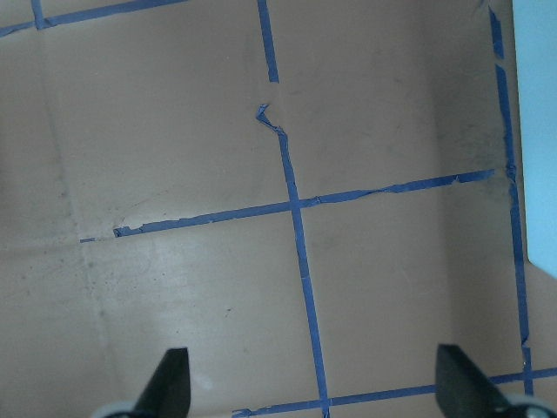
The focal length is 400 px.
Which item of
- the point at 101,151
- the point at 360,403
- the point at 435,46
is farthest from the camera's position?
the point at 360,403

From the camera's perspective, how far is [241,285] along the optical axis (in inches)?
18.28

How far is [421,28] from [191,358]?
451 millimetres

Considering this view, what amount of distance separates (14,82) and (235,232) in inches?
11.64

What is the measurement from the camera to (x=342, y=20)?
0.422 meters

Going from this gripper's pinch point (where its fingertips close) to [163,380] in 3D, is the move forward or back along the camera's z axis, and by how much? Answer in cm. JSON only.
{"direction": "back", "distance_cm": 3.9}

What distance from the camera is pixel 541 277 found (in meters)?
0.450

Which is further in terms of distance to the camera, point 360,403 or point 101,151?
point 360,403

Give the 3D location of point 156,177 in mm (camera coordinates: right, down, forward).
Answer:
(-143, -33, 451)

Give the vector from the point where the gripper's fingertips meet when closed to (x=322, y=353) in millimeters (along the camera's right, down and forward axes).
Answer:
(35, 113, 313)

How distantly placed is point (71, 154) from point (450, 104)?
419 millimetres

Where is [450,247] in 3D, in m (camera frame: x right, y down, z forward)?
(0.186, 0.046, 0.450)

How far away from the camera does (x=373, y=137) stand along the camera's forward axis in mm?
437

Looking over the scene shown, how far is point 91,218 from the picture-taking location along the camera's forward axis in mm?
460

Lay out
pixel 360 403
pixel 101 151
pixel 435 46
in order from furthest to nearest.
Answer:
pixel 360 403 > pixel 101 151 > pixel 435 46

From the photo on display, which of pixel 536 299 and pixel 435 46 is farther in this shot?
pixel 536 299

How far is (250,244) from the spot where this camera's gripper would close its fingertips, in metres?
0.302

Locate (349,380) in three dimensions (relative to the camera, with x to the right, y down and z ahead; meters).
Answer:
(0.078, 0.207, 0.475)

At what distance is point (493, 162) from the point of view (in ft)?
1.430

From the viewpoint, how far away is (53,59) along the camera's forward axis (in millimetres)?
437

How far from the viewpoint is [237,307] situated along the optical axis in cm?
46.8

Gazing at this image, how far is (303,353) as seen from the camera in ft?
1.551

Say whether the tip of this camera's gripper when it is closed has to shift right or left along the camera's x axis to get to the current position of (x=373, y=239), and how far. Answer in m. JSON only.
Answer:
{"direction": "right", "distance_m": 0.090}

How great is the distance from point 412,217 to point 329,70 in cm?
18.5

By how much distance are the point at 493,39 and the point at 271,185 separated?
0.280 m

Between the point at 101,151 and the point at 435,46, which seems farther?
the point at 101,151

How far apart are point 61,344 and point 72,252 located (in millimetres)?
116
